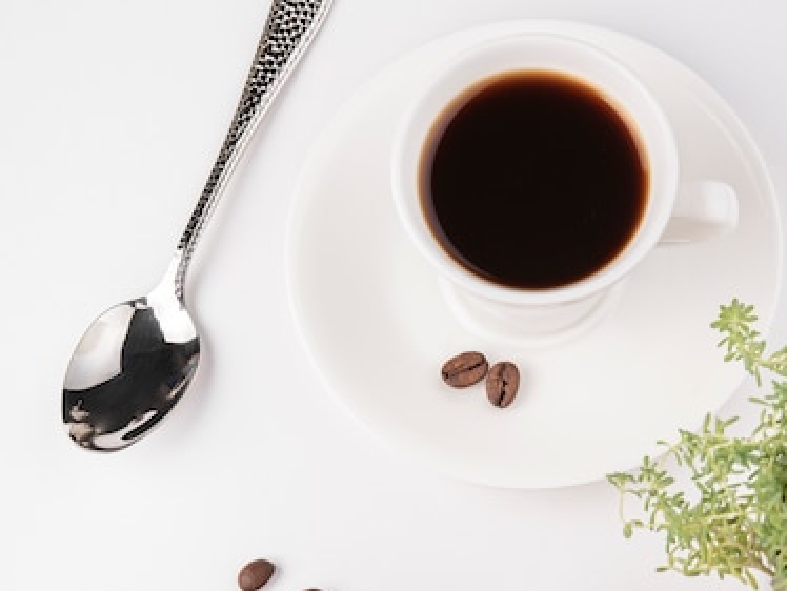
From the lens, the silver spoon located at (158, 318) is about 53.8 centimeters away.
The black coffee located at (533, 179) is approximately 5.7 centimeters in width.
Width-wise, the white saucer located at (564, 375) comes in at 12.6 centimeters.
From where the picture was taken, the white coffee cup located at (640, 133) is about 48.8 centimeters away.
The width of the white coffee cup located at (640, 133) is 7.5 centimeters.
